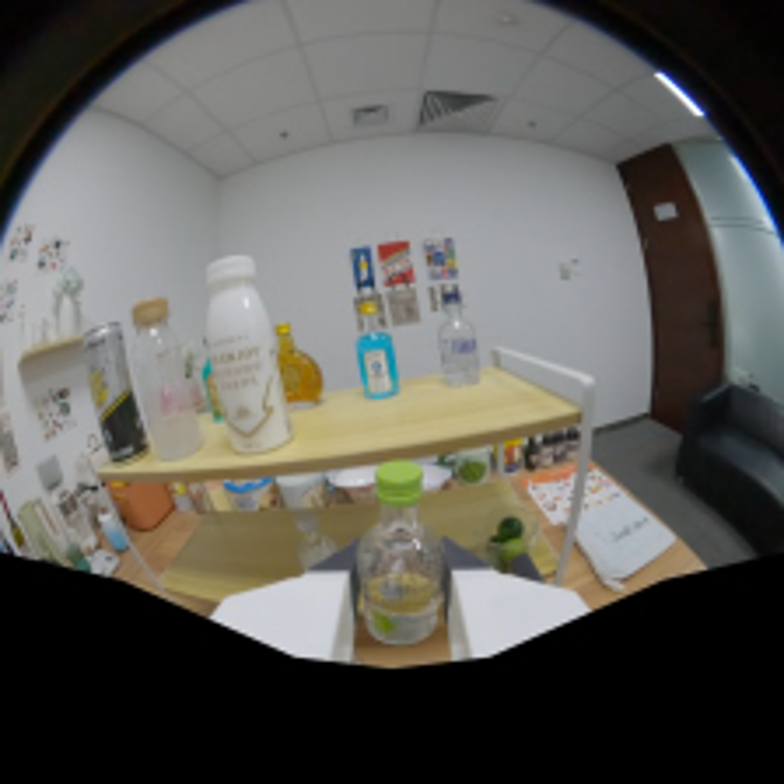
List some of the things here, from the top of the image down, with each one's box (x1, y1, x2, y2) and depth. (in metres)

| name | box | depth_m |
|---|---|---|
| white bottle | [206, 256, 294, 452] | 0.189 |
| clear glass liquor bottle | [438, 287, 480, 385] | 0.295 |
| clear bottle with cork | [133, 298, 203, 462] | 0.209 |
| blue bottle | [357, 301, 399, 399] | 0.296 |
| amber glass bottle | [276, 322, 322, 410] | 0.310 |
| green lime | [497, 518, 525, 542] | 0.254 |
| green lime | [500, 539, 528, 567] | 0.231 |

